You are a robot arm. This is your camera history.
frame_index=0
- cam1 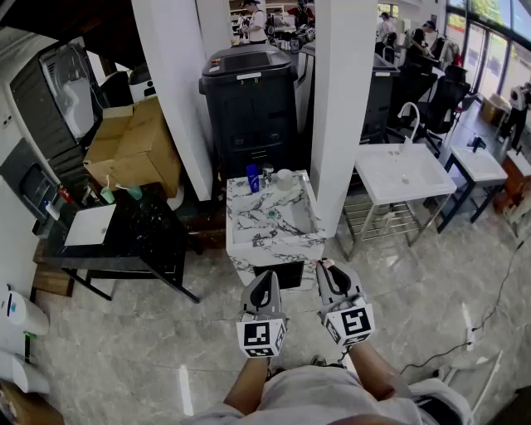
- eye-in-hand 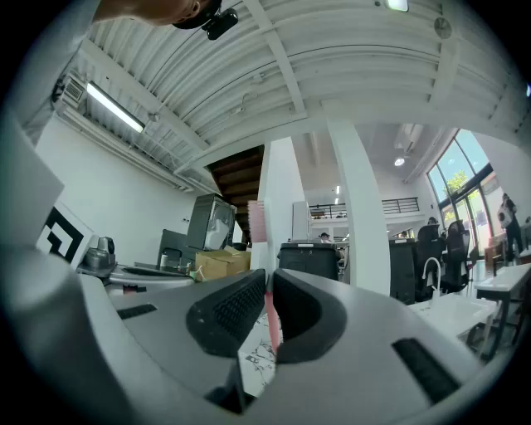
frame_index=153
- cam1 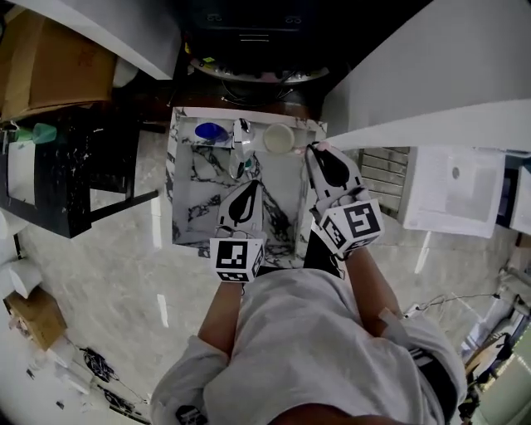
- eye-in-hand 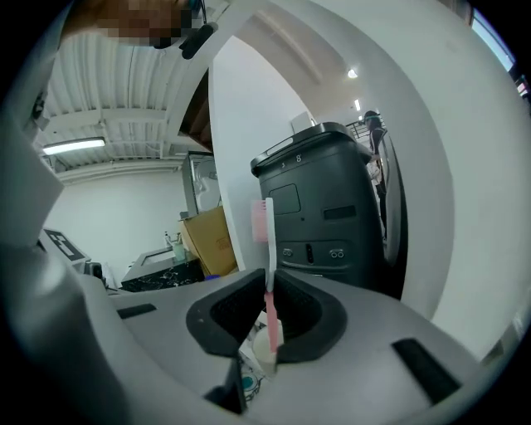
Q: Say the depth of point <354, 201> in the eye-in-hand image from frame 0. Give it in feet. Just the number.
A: 2.4
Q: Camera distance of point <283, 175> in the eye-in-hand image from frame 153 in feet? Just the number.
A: 1.8
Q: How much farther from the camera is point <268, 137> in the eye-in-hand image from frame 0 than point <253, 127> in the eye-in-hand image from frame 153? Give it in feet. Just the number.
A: 1.9
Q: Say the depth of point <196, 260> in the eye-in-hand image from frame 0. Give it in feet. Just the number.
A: 3.7
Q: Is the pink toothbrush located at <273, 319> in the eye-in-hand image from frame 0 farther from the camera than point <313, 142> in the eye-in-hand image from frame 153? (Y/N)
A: N
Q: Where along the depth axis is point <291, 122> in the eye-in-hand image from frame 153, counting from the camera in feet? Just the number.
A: 5.1
